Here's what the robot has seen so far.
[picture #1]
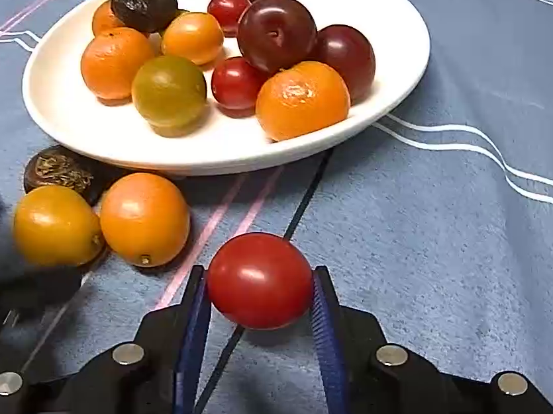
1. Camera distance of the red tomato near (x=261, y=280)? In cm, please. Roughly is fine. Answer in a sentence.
The red tomato near (x=261, y=280) sits 11 cm from the camera.
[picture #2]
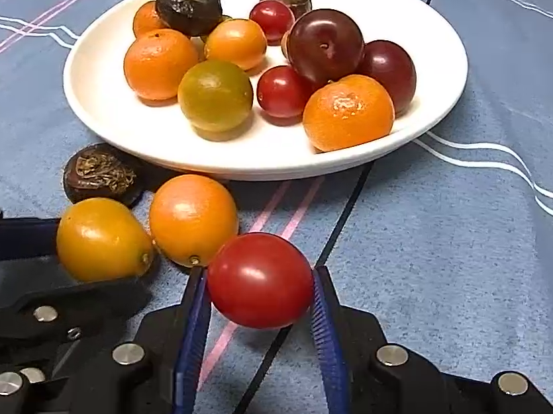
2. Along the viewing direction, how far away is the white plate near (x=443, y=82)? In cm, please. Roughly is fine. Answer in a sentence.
The distance between the lens and the white plate near (x=443, y=82) is 21 cm.
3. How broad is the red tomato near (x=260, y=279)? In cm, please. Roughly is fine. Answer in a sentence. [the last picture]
The red tomato near (x=260, y=279) has a width of 3 cm.
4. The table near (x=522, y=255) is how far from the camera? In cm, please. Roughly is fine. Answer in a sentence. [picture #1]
From the lens, the table near (x=522, y=255) is about 15 cm away.
